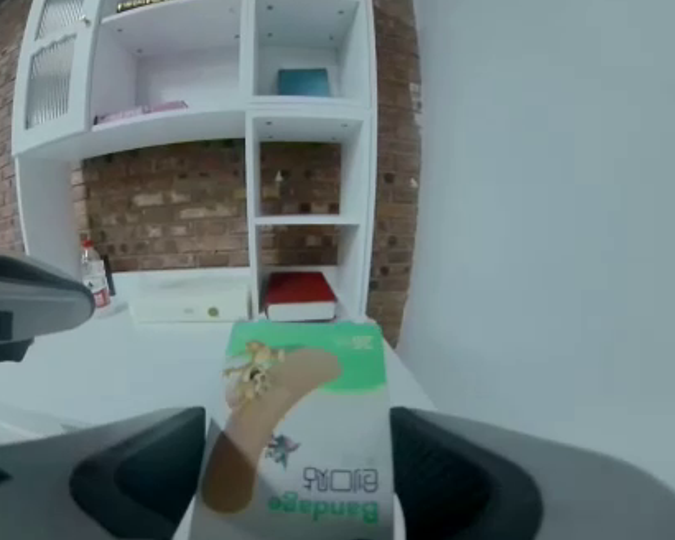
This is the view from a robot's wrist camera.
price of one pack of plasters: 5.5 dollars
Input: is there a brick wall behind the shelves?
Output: yes, there's a brick wall behind them.
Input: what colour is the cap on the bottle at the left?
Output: red
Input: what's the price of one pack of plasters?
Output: 5.5 dollars
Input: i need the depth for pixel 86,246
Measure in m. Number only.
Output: 0.468
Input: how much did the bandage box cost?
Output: can't tell from the photo
